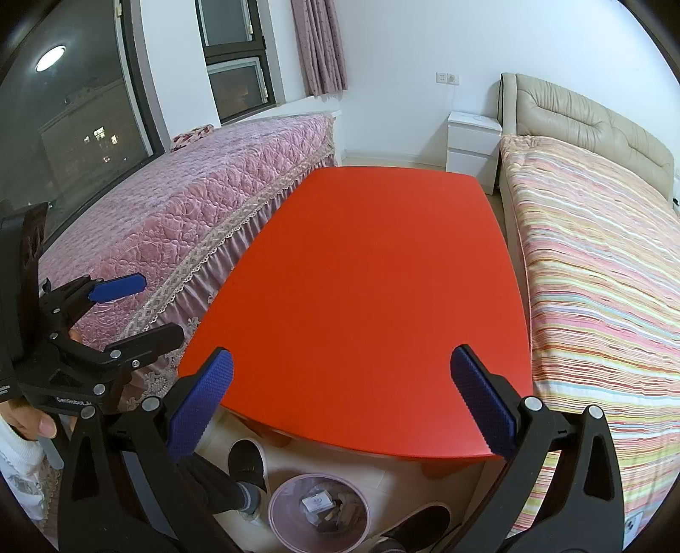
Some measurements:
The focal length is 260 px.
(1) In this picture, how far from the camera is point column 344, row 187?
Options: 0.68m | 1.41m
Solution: 0.68m
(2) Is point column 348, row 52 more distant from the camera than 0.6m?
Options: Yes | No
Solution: Yes
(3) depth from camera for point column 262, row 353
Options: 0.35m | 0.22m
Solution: 0.35m
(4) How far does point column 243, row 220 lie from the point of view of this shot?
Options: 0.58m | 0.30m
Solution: 0.58m
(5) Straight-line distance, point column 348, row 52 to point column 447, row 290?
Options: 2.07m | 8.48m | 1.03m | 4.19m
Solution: 2.07m
